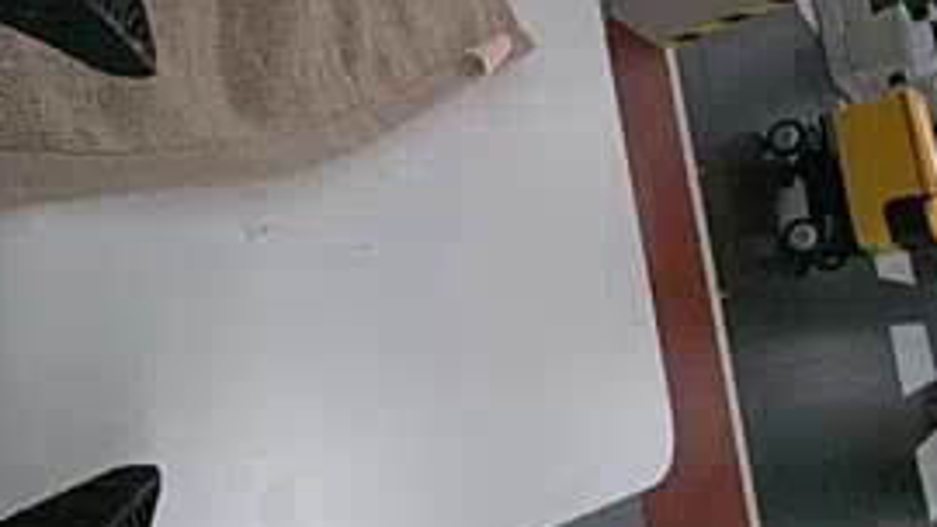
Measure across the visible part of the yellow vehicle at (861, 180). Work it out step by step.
Real size ≈ 75.2 cm
Opposite edges: (847, 105), (875, 255)
Size in the image = √((875 - 847)² + (255 - 105)²) = 153 px
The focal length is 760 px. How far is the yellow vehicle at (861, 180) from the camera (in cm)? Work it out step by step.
Distance from the camera = focal length × real size / size in the image = 760 × 75.2 / 153 = 373.5 cm
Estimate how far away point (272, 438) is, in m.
0.26
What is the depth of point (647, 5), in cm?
261.0
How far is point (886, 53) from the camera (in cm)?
572.2
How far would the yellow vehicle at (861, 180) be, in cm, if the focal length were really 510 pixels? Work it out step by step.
Distance from the camera = focal length × real size / size in the image = 510 × 75.2 / 153 = 250.7 cm
